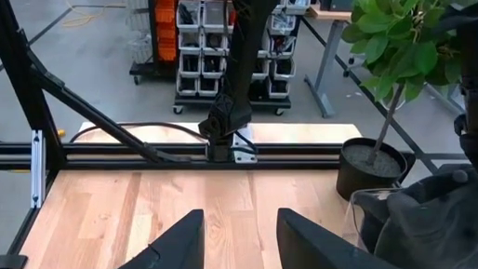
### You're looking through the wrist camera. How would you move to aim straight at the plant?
Right by 24.4 centimetres; up by 6.1 centimetres.

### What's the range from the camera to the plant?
Approx. 37.1 centimetres.

